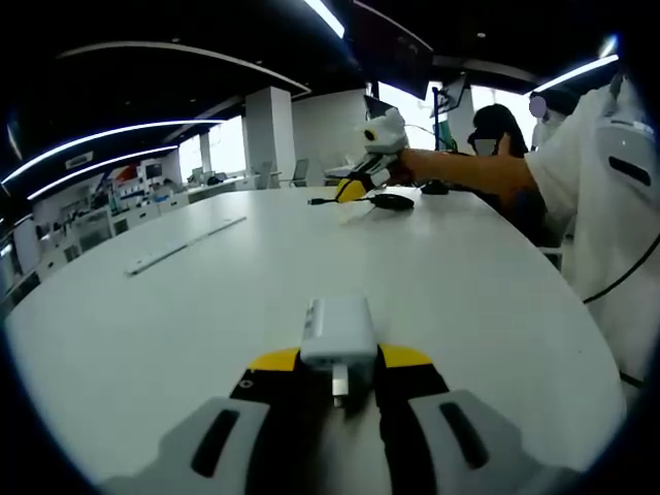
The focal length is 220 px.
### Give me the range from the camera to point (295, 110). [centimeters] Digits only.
458.3

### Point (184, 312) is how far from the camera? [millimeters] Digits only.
161

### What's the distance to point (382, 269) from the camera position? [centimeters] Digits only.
21.6

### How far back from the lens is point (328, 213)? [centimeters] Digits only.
43.7

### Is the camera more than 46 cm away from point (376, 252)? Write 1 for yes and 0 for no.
0

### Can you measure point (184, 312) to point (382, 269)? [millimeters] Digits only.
200

